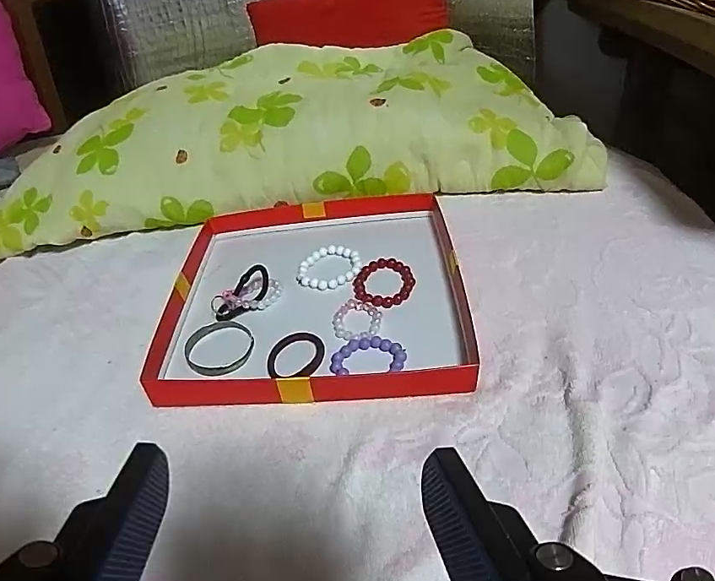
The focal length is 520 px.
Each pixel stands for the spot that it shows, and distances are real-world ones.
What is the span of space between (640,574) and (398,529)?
166mm

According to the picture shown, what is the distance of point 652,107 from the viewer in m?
1.052

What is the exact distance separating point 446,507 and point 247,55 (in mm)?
844

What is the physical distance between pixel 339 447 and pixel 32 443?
0.892ft

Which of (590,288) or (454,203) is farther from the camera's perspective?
(454,203)

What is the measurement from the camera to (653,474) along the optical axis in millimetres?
310

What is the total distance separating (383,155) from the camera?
611 millimetres

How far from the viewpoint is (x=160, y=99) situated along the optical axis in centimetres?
69.3

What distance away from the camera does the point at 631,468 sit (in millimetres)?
316

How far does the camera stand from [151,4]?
101.6 cm

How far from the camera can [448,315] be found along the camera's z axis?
1.496 feet

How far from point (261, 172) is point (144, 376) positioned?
0.315m

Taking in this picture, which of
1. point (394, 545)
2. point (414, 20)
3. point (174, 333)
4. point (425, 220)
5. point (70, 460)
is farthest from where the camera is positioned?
point (414, 20)

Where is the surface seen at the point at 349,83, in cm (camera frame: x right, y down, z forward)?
(-0.6, -28.7, 67.9)

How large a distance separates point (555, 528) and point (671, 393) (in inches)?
6.44

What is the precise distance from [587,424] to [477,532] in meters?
0.310

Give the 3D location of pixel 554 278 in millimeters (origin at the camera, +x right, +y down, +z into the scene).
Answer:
(199, -14, 497)

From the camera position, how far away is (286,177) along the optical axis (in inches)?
24.29

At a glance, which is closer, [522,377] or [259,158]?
[522,377]

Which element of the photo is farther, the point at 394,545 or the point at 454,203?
the point at 454,203

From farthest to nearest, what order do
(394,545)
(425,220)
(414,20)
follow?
1. (414,20)
2. (425,220)
3. (394,545)

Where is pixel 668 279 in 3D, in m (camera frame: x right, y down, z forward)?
(0.333, -0.015, 0.480)

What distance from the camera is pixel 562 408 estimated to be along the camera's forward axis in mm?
367
